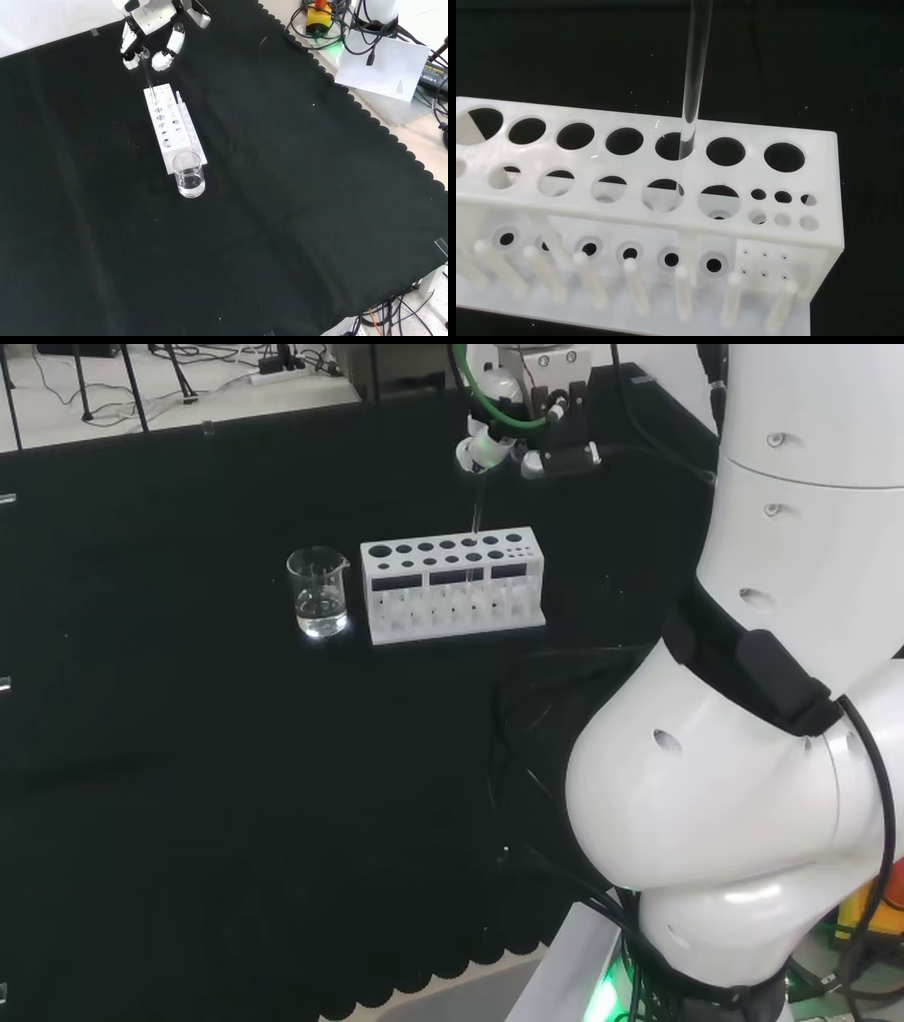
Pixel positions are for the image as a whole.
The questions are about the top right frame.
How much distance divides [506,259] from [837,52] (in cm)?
33.5

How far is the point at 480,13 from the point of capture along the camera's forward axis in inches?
17.94

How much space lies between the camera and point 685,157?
23.4 centimetres

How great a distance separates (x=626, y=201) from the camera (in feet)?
0.706

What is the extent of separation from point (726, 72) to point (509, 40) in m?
0.219

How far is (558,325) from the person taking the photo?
26.8 centimetres

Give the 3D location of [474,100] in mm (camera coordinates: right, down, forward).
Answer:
(-126, -41, 261)

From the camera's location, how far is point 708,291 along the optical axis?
271 mm

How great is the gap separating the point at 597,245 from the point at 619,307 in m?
0.047

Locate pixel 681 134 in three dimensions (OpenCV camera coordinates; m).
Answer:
(0.000, -0.019, 0.228)

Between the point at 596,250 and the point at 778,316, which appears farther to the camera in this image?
the point at 596,250

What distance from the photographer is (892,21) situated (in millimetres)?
429

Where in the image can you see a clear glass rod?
(694,77)

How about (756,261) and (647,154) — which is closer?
(647,154)

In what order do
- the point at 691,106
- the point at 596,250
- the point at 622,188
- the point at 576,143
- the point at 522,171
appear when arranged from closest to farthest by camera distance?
the point at 691,106, the point at 522,171, the point at 596,250, the point at 622,188, the point at 576,143

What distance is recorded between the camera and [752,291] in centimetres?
26.1

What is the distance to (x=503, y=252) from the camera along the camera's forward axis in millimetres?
291

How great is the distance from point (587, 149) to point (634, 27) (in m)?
0.239
